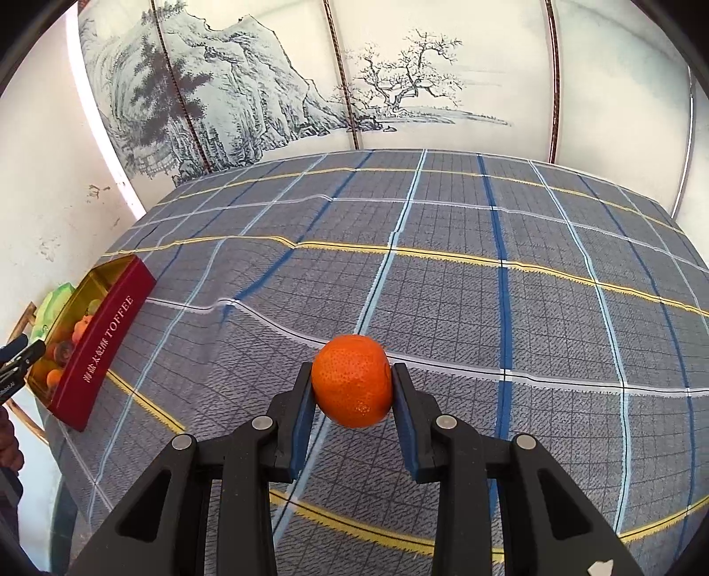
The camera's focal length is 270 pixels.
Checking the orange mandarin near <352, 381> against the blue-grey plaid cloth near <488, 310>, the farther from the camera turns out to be the blue-grey plaid cloth.
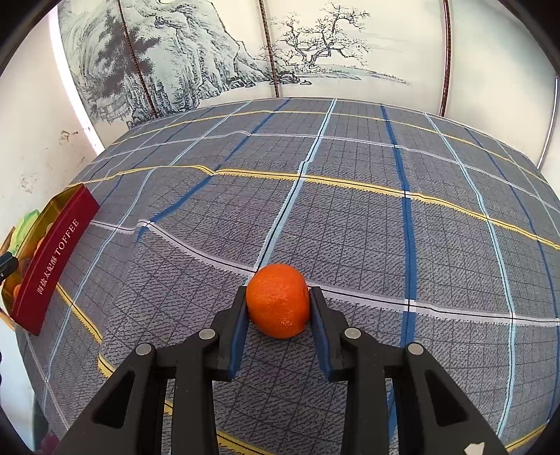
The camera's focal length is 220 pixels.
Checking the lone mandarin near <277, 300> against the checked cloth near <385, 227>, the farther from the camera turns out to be the checked cloth.
